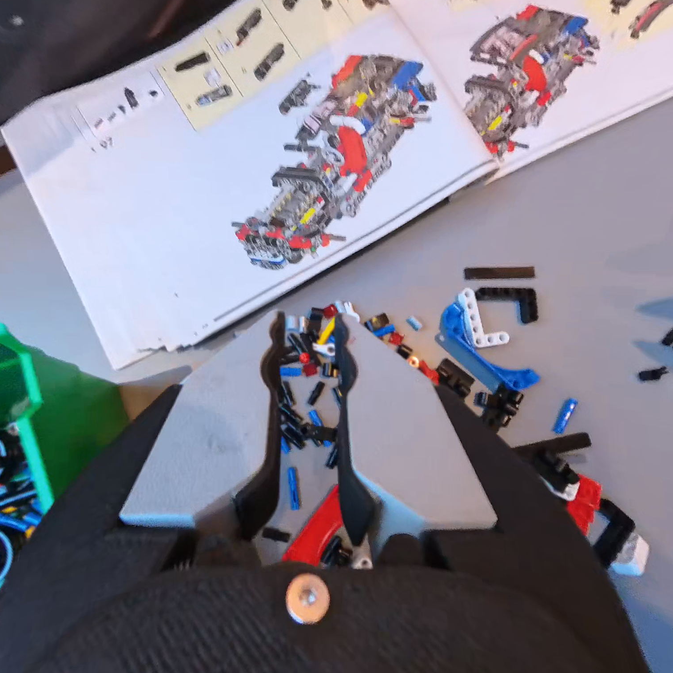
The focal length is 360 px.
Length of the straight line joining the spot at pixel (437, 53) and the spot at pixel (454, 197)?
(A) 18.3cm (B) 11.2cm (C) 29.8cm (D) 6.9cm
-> (B)
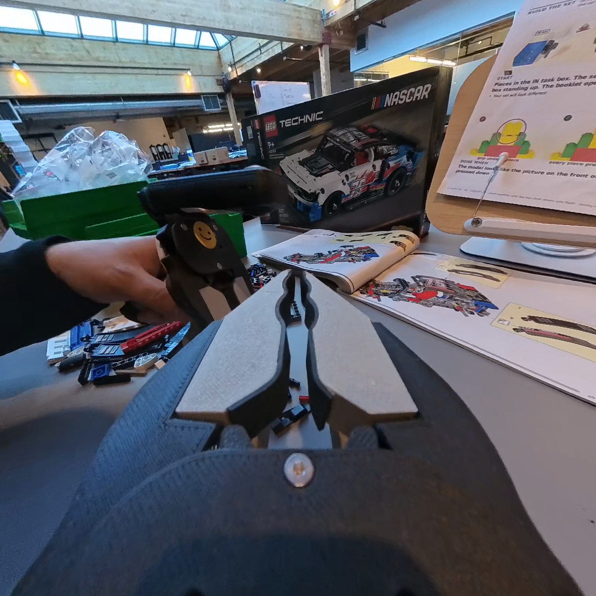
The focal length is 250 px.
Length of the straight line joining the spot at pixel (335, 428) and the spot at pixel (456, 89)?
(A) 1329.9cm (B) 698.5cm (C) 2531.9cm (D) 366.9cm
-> (B)
